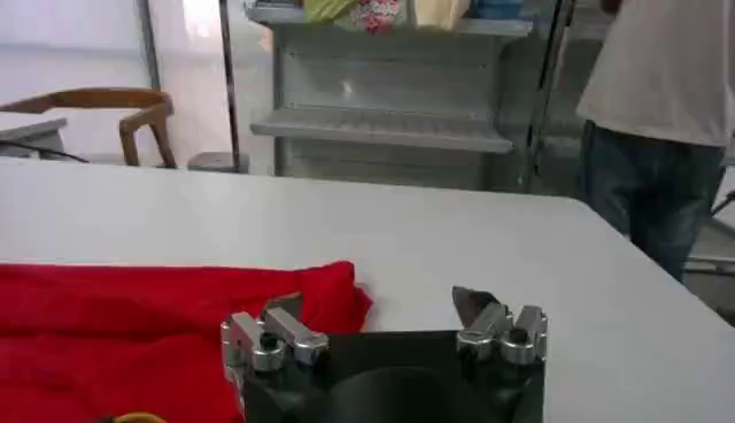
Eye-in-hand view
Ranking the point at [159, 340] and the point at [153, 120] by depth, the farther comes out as the point at [153, 120].
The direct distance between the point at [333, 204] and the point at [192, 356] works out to 31.4 cm.
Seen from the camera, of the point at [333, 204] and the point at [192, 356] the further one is the point at [333, 204].
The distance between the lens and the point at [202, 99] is 188.8 cm.
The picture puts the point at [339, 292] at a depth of 32.4 cm.
